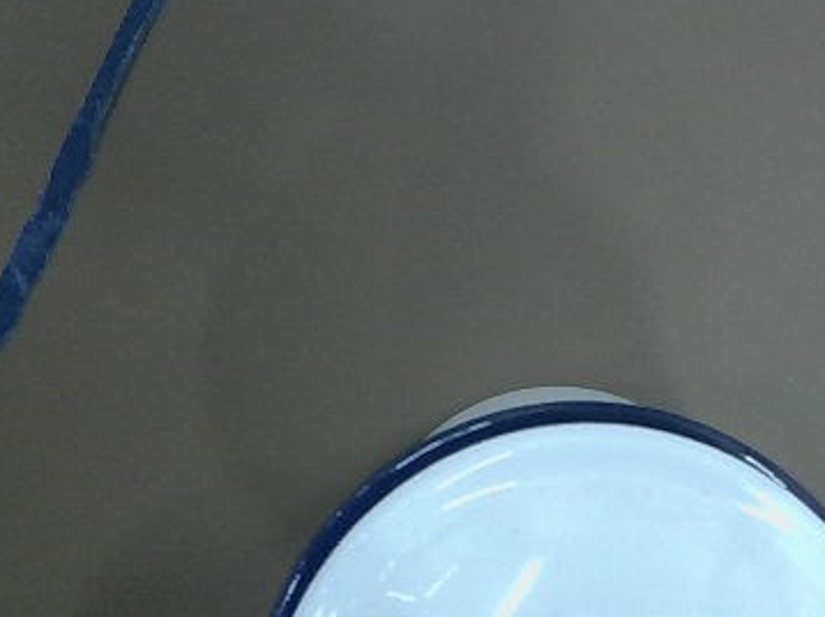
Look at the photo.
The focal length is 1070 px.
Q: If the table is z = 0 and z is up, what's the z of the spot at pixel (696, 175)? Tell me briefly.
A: Its height is 0.0 cm.
